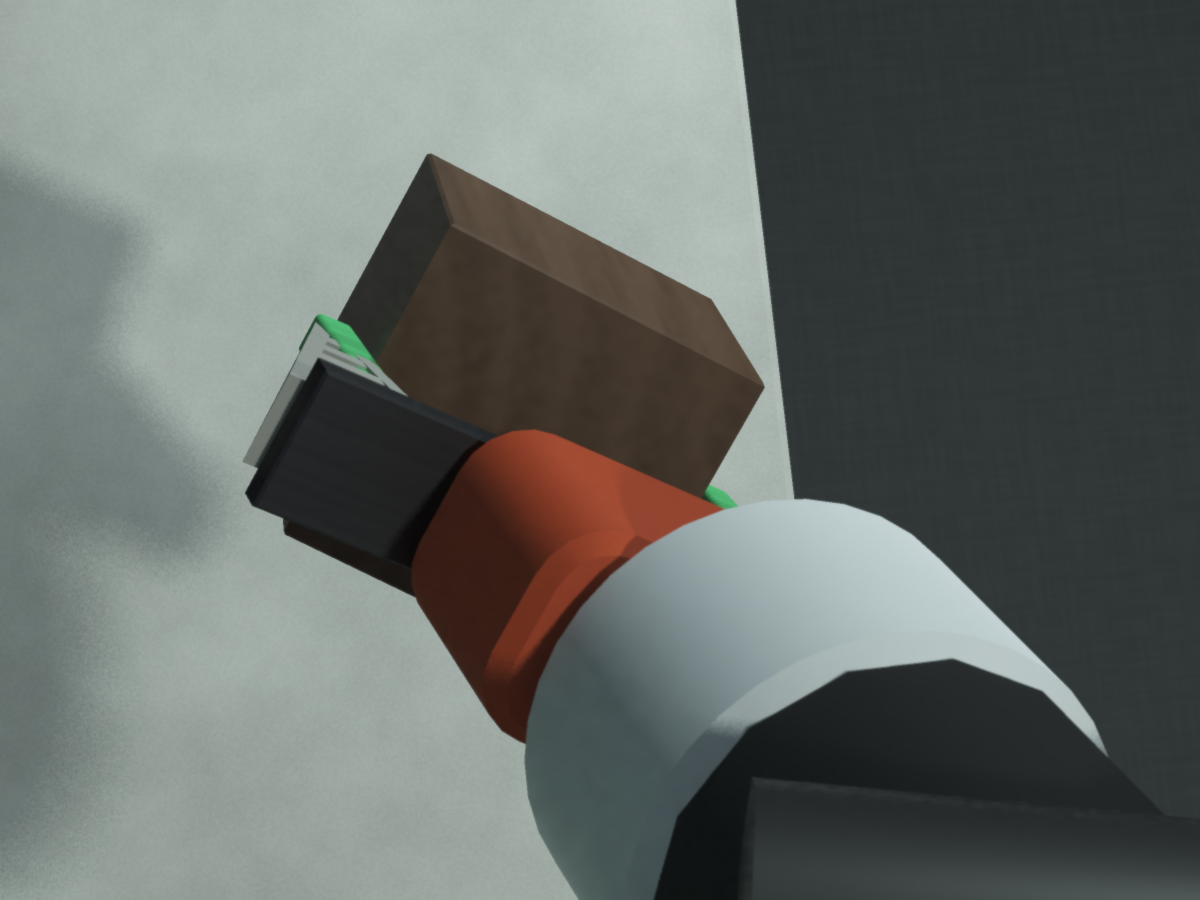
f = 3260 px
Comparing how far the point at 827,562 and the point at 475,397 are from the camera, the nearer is the point at 827,562.
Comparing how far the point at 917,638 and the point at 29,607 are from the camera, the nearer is the point at 917,638.
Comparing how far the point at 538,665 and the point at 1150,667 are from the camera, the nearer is the point at 538,665.
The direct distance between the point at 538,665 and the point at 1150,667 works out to 118.0 centimeters.
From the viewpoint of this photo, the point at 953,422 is 163.3 centimeters away.
